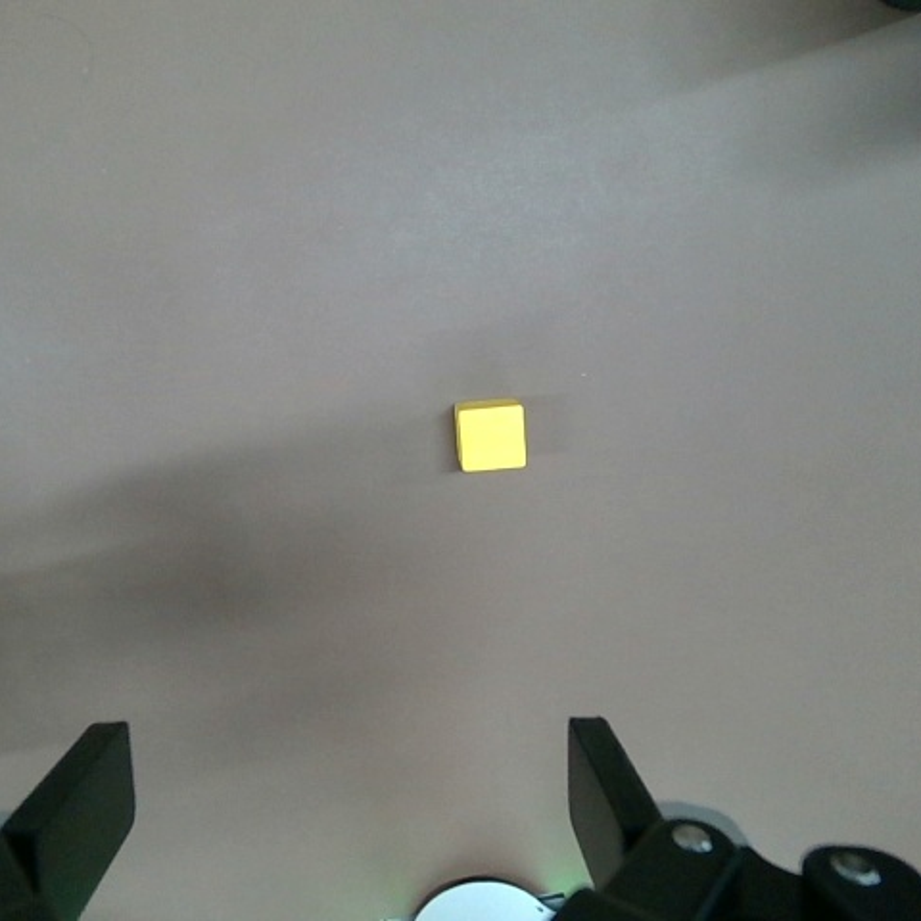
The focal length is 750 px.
For alignment with the small bright-yellow cube, is a rightward move of the end effector required?
Answer: yes
Robot, how far up or down in your own frame do you need to shift to line up with the small bright-yellow cube?
Answer: up 0.029 m
